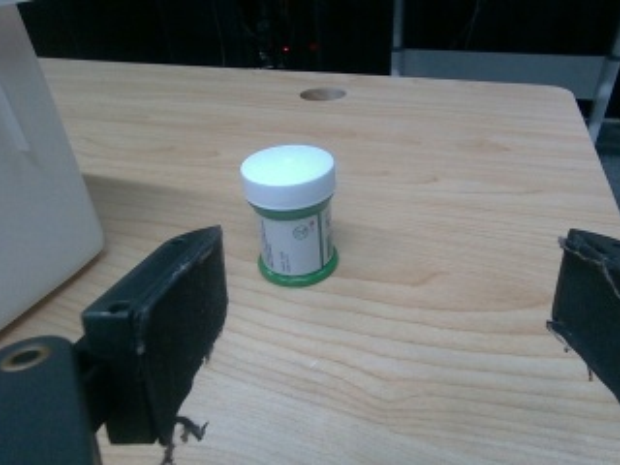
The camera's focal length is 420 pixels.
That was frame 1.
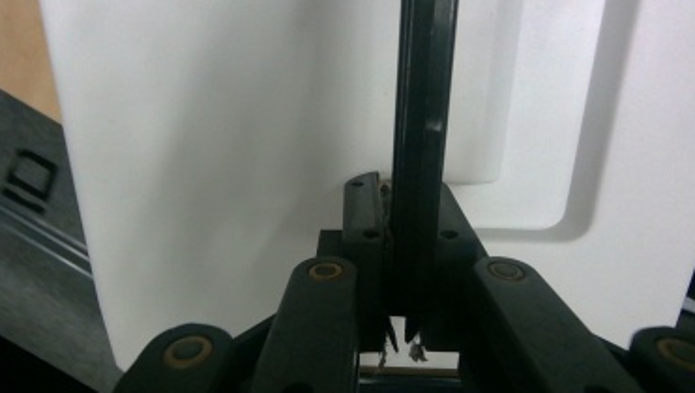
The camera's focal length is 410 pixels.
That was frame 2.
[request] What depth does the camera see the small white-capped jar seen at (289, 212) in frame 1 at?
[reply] Roughly 17.7 cm.
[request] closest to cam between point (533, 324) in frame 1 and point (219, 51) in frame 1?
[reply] Point (533, 324) in frame 1.
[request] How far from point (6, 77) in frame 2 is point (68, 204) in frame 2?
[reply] Roughly 81.1 cm.
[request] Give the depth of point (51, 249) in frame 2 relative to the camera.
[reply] Roughly 103.1 cm.
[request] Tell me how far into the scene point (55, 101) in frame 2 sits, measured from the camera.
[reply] Roughly 31.4 cm.
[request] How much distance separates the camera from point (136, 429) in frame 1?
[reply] Roughly 6.9 cm.
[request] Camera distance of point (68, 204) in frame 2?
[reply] Roughly 99.8 cm.
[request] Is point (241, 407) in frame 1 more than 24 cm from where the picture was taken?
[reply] No.
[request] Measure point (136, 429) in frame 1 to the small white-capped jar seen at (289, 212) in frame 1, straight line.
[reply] Roughly 11.7 cm.
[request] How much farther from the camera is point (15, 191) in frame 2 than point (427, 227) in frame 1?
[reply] 76.5 cm.
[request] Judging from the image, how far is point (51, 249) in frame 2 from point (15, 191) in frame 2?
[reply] Roughly 16.2 cm.
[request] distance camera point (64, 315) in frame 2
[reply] Roughly 107.5 cm.
